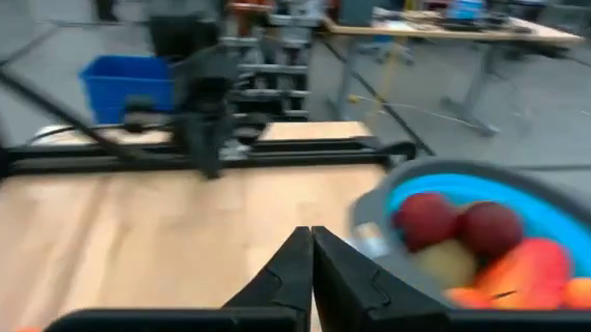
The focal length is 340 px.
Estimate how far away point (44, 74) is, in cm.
287.4
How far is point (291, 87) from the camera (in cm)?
237.5
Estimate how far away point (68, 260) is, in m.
0.47
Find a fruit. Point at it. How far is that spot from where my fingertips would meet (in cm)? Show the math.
Where the fingertips would meet: pixel (308, 240), depth ≈ 10.9 cm
Fruit: pixel (425, 216), depth ≈ 27.3 cm
Ahead = object depth − fingertip depth = 27.3 − 10.9 = 16.4 cm
Right of the fingertips ≈ 11.1 cm
Down from the fingertips ≈ 0.8 cm
Total distance = √(ahead² + right² + down²) = √(16.4² + 11.1² + 0.8²) = 19.8 cm
